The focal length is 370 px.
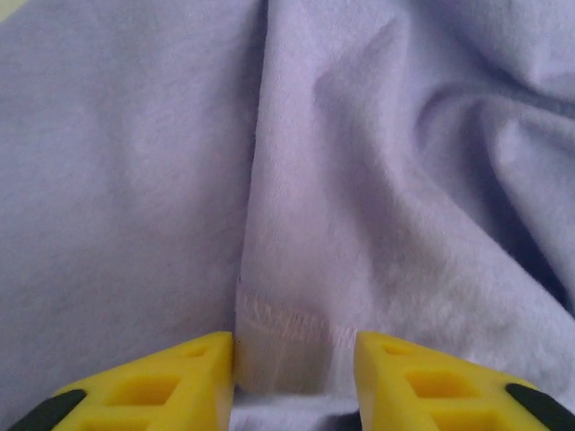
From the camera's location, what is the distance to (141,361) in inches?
2.98

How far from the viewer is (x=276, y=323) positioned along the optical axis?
8.9cm

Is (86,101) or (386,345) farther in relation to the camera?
(86,101)

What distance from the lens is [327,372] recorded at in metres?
0.094

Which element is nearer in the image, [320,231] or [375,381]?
[375,381]

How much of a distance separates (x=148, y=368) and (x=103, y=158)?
2.54 inches

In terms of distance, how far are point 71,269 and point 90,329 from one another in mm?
18

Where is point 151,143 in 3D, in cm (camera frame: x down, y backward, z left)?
(-2.1, -10.7, 4.0)

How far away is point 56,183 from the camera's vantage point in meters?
0.107

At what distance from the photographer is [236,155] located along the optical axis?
0.367 ft

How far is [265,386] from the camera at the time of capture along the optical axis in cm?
8.9

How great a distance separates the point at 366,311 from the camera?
9.9cm

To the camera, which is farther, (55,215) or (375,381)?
(55,215)

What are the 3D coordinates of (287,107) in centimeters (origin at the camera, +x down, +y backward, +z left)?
(-3.0, -10.0, 0.0)

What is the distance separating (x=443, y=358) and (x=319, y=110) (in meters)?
0.072

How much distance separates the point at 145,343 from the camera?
4.18 inches

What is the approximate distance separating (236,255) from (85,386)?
0.176 feet

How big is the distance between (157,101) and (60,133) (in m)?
0.031

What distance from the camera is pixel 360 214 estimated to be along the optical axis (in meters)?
0.103

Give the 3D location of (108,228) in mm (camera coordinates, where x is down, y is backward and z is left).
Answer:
(4, -107, 53)

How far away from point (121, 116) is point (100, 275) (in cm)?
4.7
